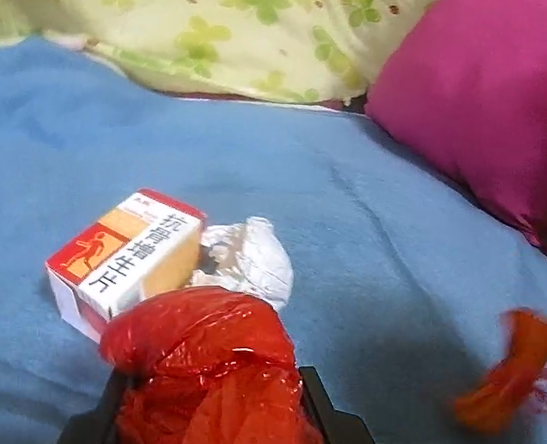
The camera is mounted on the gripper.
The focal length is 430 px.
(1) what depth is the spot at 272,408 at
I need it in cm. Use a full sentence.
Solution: The camera is separated from the spot at 272,408 by 8.6 centimeters.
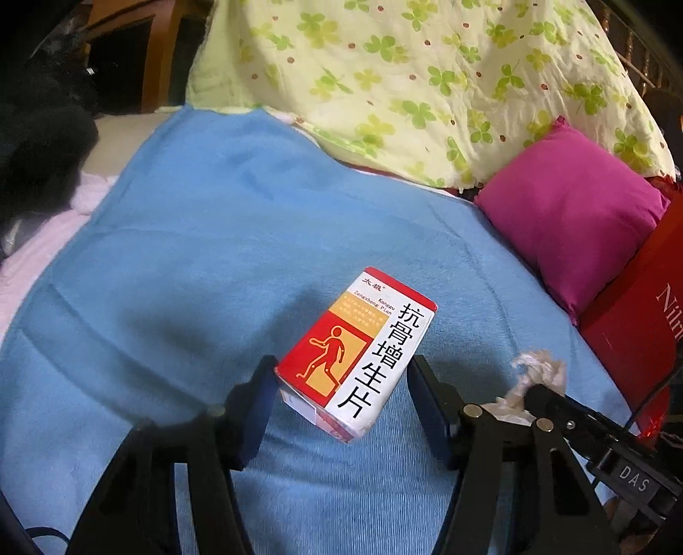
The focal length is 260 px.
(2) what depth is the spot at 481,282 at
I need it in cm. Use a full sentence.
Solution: The camera is separated from the spot at 481,282 by 28.7 centimeters.
